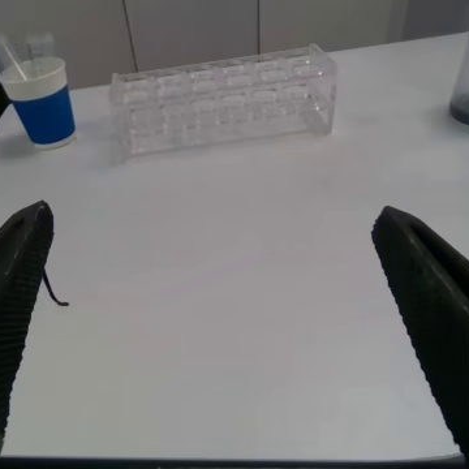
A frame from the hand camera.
[request] What width must the gripper clear to close on the blue paper cup at pixel [38, 95]? Reply in plain English.
[reply] Something like 6.2 centimeters.
[request] Estimate the physical length of the blue paper cup at pixel [38, 95] from the picture. Reply in plain English.
[reply] My estimate is 10.0 centimeters.
